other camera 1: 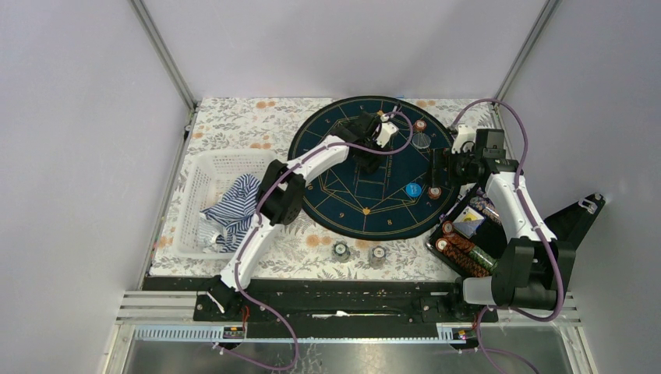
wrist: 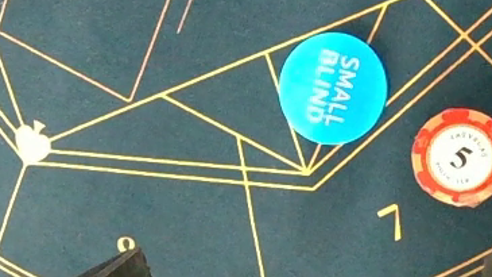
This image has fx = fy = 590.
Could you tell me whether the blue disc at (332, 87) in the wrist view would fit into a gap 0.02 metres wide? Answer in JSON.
{"estimate": false}

